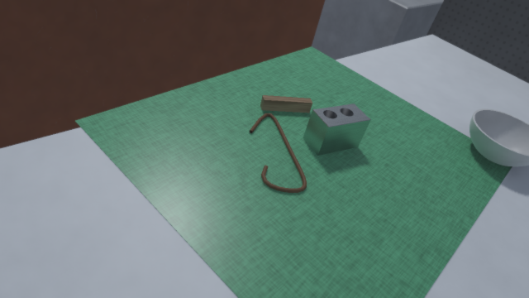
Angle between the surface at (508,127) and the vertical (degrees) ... 25 deg
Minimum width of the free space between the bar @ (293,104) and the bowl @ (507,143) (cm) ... 22.3 centimetres
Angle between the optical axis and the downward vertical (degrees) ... 51 deg
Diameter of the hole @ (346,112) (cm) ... 1.7 centimetres
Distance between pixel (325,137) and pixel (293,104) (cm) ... 9.2 centimetres
